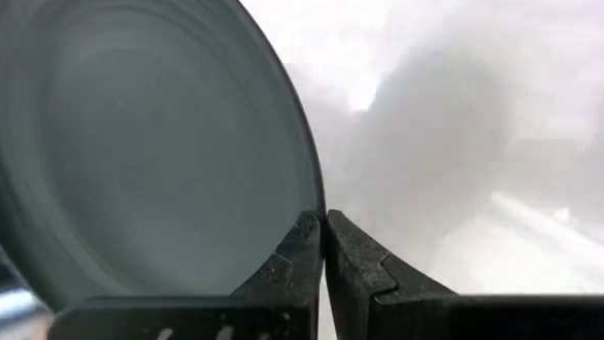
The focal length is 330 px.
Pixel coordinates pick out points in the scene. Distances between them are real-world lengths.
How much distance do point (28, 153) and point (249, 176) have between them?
0.422 ft

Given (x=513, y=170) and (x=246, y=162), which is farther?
(x=513, y=170)

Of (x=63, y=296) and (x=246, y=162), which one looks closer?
(x=246, y=162)

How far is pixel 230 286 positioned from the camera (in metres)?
0.146

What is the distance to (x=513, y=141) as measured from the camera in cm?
16.1

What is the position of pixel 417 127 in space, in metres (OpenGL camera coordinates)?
(0.066, 0.025, -0.192)

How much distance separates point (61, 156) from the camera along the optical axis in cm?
16.6

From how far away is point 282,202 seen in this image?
130 mm

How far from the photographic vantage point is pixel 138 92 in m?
0.140

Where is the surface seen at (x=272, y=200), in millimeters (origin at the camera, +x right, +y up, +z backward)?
(-12, -12, -132)

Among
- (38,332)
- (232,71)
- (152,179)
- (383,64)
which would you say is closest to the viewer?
(232,71)

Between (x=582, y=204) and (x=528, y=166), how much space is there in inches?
1.02

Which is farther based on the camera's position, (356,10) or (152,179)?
(356,10)

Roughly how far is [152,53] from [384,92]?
13.2cm

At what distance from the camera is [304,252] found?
0.237 feet

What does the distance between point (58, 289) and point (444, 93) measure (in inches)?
9.28

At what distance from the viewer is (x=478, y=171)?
0.173m

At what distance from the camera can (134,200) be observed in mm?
157

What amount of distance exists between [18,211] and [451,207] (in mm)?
237

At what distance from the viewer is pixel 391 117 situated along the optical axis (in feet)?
0.664

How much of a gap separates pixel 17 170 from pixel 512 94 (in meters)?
0.256

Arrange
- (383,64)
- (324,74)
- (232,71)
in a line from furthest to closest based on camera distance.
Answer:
(324,74)
(383,64)
(232,71)

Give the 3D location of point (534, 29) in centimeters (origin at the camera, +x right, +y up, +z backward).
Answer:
(10.5, 6.4, -15.1)
